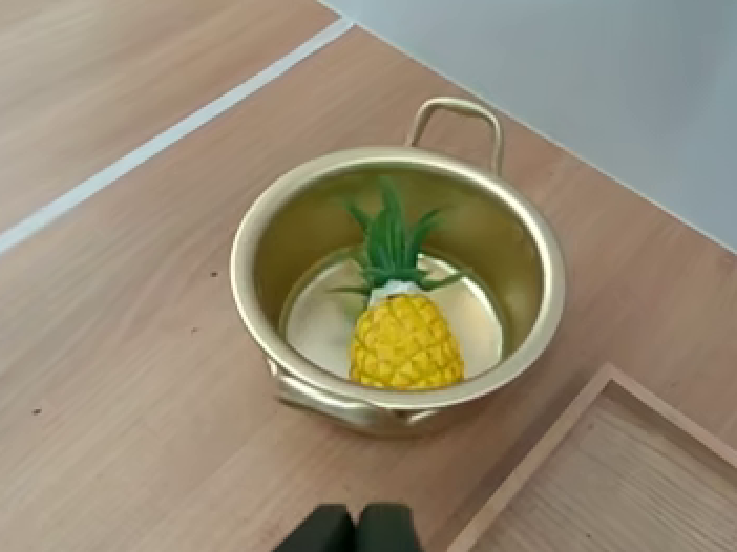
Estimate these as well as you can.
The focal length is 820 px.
Which is nearer in depth, the surface at (145, 282) or the surface at (542, 282)?
Answer: surface at (542, 282)
Which is nearer in depth, the small pineapple at (399, 322) or the surface at (492, 303)?
Answer: small pineapple at (399, 322)
Which is nearer in depth, the surface at (685, 439) or the surface at (666, 305)?
Answer: surface at (685, 439)
From this vantage point, how far off is the surface at (410, 160) (millimeters)? Number only.
Answer: 452
At what distance from the camera does the surface at (232, 437) appear (millimeters)? Number only.
Answer: 426
Based on this photo, what's the distance between the small pineapple at (399, 322) and the surface at (492, 303) (millimeters)? Number only.
Answer: 89
